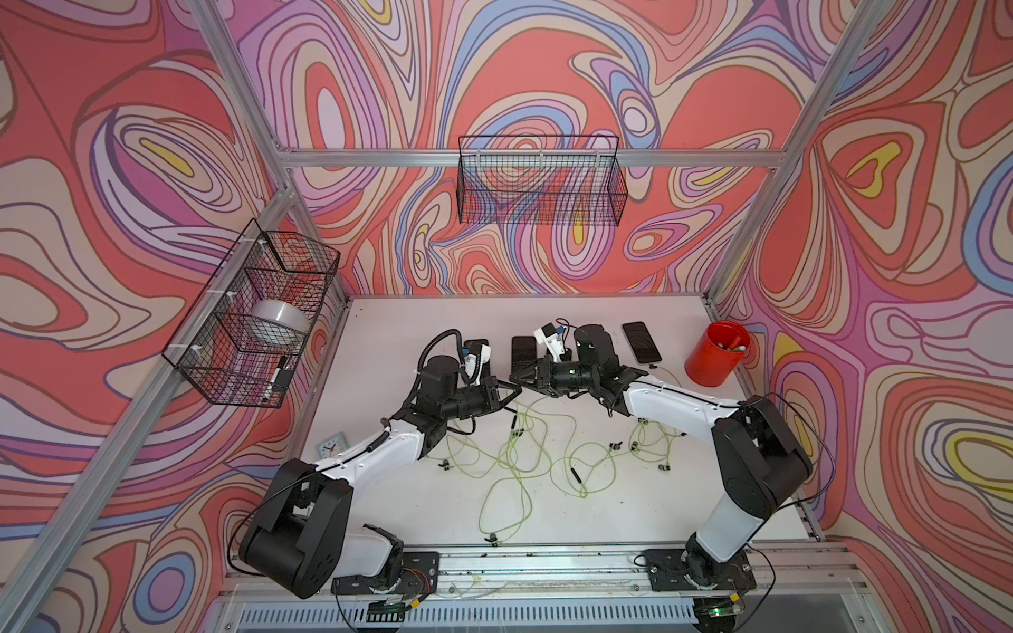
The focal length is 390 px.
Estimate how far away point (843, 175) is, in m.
0.770
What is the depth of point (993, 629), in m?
0.545
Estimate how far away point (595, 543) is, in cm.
80.2
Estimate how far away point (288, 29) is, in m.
0.733
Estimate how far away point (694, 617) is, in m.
0.714
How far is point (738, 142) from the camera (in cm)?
90.8
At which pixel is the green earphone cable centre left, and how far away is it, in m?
(501, 539), 0.795 m
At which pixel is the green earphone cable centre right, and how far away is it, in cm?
(569, 456), 89.9 cm
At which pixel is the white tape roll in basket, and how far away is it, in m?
(284, 313), 0.753 m
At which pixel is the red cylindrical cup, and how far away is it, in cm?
(723, 345), 101.3 cm
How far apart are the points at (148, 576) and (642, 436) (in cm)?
93.7
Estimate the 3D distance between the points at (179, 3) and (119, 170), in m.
0.343
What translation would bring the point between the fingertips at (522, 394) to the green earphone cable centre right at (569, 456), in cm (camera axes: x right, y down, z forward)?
11.3, 15.8, 8.5
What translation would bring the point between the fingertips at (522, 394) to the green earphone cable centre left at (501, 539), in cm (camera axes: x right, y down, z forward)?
-4.3, 29.5, -1.9
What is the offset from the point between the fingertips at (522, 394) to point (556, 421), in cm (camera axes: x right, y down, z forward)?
8.9, 9.0, 14.2
